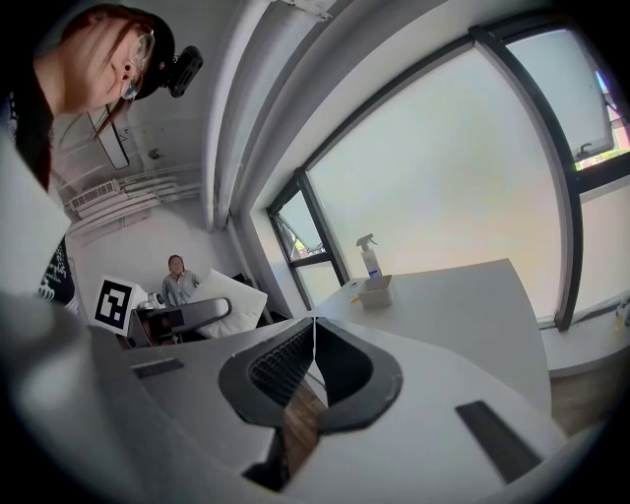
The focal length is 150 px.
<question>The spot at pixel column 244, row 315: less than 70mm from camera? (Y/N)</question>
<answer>N.</answer>
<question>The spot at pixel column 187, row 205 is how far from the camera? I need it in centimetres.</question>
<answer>The depth is 218.0cm.</answer>
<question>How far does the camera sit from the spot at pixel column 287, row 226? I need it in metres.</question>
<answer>The camera is 2.098m from the spot at pixel column 287, row 226.</answer>
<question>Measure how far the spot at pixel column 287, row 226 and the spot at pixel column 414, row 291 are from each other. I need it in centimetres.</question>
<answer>They're about 185.0cm apart.</answer>
